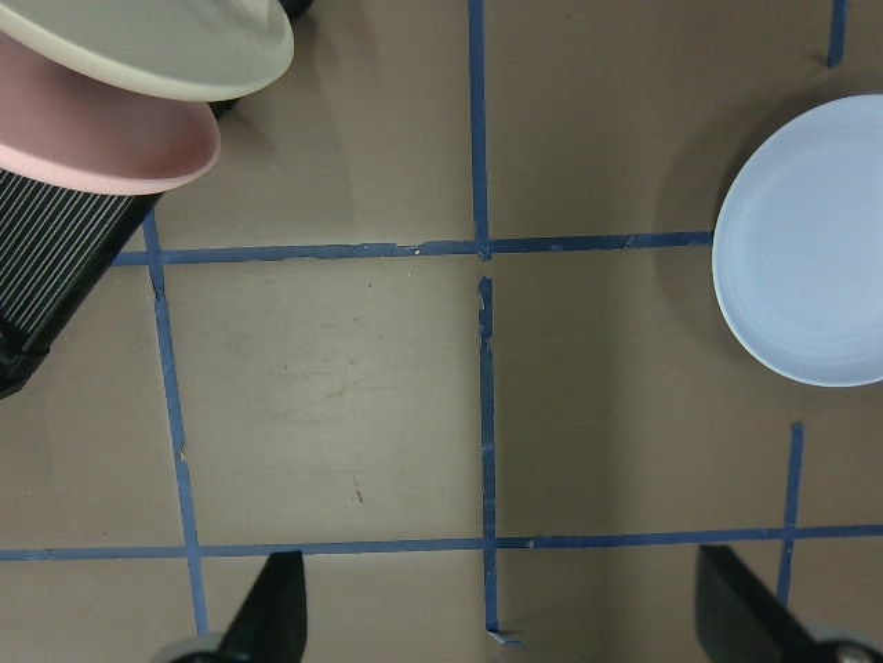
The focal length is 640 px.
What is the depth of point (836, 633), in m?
0.54
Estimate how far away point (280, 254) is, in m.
0.47
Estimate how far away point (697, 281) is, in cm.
47.2
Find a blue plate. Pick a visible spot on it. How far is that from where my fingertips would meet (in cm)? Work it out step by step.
Where the fingertips would meet: at (494, 563), depth ≈ 16.0 cm
Blue plate: at (814, 264), depth ≈ 46.5 cm
Forward = object depth - fingertip depth = 46.5 - 16.0 = 30.5 cm
Right of the fingertips ≈ 25.7 cm
Down from the fingertips ≈ -10.8 cm
Distance = √(forward² + right² + down²) = √(30.5² + 25.7² + (-10.8)²) = 41.3 cm
